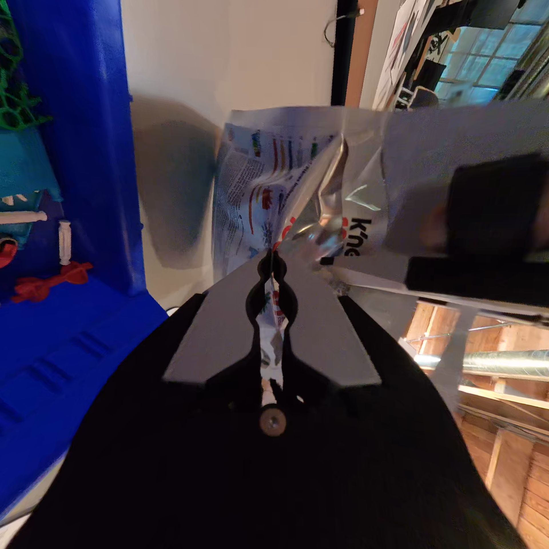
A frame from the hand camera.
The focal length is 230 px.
> How far is point (x=413, y=380) from me, looking through this camera? Tell me briefly.
Estimated at 0.064 meters.
> Point (x=169, y=70) from point (x=239, y=451), distance? Tell me briefly.
About 0.256 meters.
> Report the depth value at point (x=93, y=225). Answer in a sentence.
The camera is 0.155 meters from point (x=93, y=225).
> depth of point (x=520, y=257) relative to point (x=239, y=451), how much more
Answer in a sentence.
That's about 0.030 meters.
> does point (x=411, y=367) sit further than 0.1 meters away from the lens
Nope.
> What depth would a depth sensor at the camera report for point (x=169, y=70)? Tell me briefly.
Estimated at 0.186 meters.
> Work out how far point (x=411, y=367) is from point (x=93, y=225). Answer in a sentence.
That's roughly 0.194 meters.
